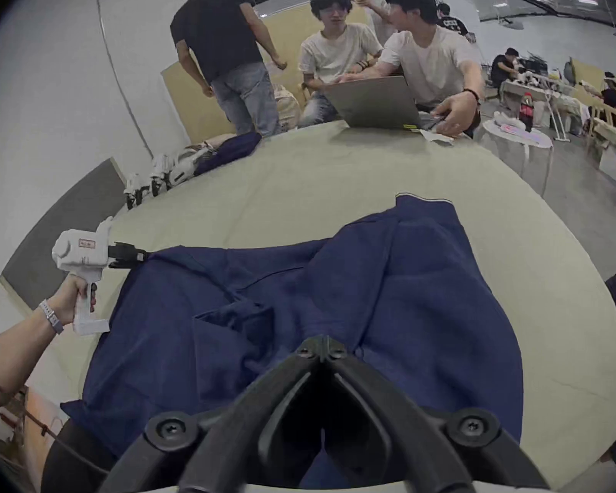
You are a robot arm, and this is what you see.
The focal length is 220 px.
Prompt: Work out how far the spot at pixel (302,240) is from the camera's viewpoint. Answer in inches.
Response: ~12.8 inches

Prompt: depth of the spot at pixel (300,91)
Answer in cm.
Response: ~161.1 centimetres

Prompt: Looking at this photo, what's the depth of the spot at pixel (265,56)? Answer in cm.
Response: ~140.9 centimetres

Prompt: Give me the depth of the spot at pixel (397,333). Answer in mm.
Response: ~174 millimetres

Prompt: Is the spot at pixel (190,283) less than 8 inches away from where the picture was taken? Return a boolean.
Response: false

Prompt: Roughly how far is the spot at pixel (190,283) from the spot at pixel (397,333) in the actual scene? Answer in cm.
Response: ~28.8 centimetres

